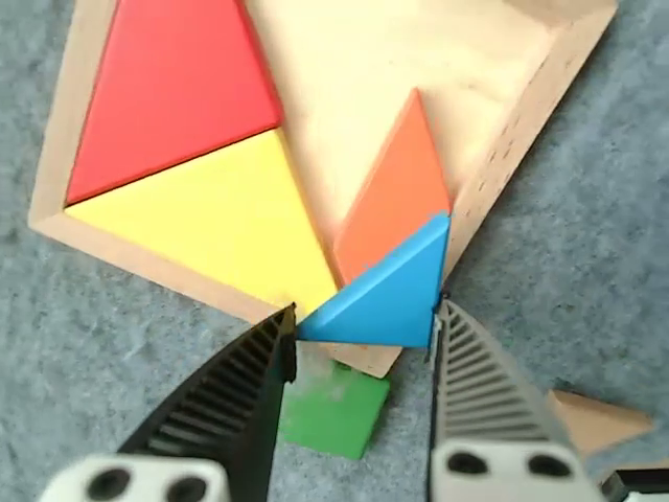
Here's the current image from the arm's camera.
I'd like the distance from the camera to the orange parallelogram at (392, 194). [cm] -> 12.9 centimetres
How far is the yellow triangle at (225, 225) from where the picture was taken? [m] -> 0.136 metres
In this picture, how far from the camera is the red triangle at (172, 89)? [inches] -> 4.8 inches
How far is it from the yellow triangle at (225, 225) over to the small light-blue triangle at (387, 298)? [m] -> 0.051 metres
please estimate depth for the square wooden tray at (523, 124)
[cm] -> 12.2 centimetres
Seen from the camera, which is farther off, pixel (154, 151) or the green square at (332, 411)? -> the green square at (332, 411)
